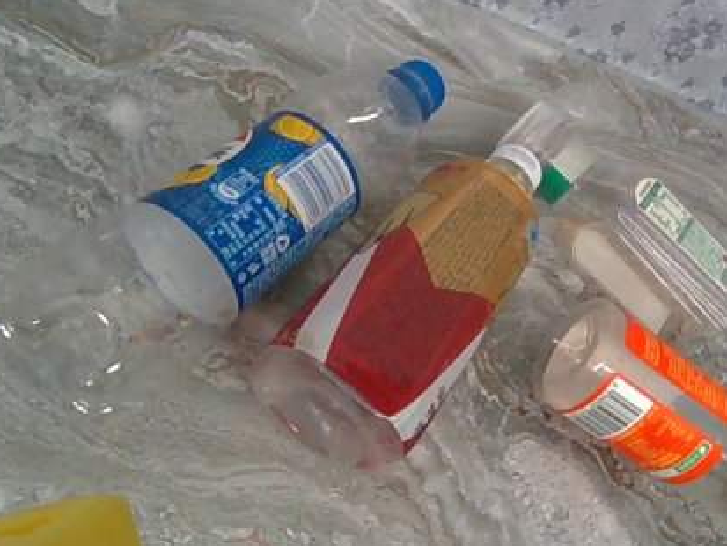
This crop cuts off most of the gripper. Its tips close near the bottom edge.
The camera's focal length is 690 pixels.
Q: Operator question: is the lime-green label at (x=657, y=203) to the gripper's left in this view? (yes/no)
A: no
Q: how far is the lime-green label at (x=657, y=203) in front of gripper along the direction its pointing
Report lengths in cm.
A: 29.1 cm
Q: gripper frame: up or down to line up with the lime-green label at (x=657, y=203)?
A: down
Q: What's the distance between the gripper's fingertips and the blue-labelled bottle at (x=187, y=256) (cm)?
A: 17.8 cm
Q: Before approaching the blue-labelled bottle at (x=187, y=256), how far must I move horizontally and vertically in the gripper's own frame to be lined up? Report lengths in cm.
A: left: 9.8 cm, then down: 2.4 cm
